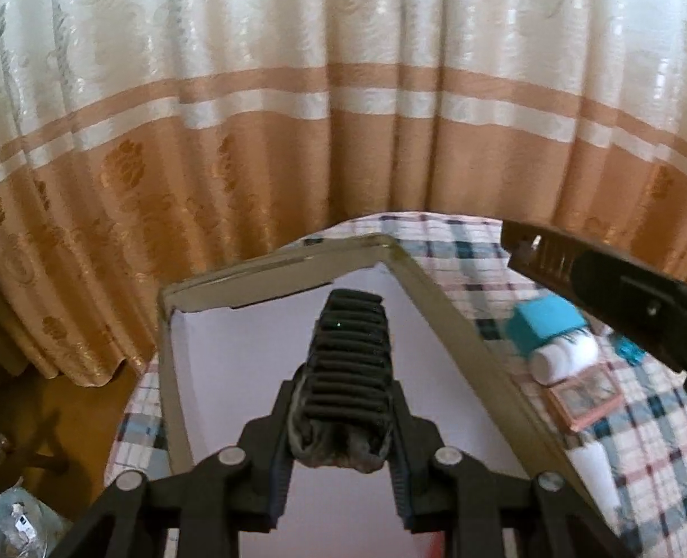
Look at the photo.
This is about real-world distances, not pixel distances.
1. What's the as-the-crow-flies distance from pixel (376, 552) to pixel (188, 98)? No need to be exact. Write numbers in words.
Forty-six centimetres
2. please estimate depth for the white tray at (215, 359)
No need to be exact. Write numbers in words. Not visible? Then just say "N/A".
Twenty-four centimetres
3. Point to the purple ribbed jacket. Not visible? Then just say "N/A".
N/A
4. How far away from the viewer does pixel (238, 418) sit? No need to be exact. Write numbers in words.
Twenty centimetres
